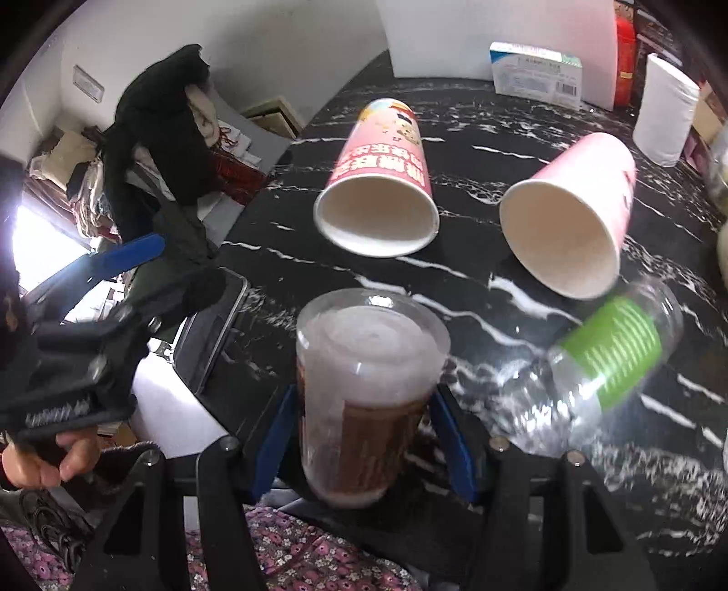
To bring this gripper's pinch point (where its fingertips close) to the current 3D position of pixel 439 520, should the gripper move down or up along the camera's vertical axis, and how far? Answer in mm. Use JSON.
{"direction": "down", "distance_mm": 108}

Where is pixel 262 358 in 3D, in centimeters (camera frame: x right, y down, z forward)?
(-9.5, 4.2, 25.3)

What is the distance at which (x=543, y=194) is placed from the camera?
12.1 centimetres

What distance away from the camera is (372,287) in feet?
0.760

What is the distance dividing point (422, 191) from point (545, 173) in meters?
0.079

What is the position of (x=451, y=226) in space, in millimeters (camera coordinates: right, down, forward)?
(76, -75, 222)

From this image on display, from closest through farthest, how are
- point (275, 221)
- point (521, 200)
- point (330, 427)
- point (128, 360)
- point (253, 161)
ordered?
point (128, 360) → point (330, 427) → point (521, 200) → point (275, 221) → point (253, 161)

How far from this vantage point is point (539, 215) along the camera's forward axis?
13.7cm

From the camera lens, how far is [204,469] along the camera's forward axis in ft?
0.203

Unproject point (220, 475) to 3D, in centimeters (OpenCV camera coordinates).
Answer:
(-3.9, 4.5, 6.1)

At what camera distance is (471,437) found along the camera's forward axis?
8.1cm

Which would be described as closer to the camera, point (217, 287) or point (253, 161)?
point (217, 287)

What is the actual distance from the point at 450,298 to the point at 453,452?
0.138 meters

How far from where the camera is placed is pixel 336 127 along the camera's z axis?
34.3 centimetres

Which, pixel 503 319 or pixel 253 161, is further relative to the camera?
pixel 253 161

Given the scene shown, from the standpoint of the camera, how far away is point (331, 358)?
97 millimetres

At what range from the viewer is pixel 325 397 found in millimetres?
98

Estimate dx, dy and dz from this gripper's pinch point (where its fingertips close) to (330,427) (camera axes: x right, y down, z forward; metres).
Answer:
(-0.013, 0.007, -0.030)

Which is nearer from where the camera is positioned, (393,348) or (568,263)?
(393,348)

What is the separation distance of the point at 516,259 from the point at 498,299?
38 mm

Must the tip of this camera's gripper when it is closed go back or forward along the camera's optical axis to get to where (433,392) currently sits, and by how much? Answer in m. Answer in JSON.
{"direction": "back", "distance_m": 0.019}

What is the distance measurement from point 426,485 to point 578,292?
0.556 ft

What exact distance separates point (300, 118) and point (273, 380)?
990 mm

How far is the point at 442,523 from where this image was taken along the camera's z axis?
0.150 metres

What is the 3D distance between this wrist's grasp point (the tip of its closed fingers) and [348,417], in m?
0.034

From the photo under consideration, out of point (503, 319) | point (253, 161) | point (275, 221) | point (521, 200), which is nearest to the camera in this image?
point (521, 200)

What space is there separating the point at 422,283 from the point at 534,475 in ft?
0.554
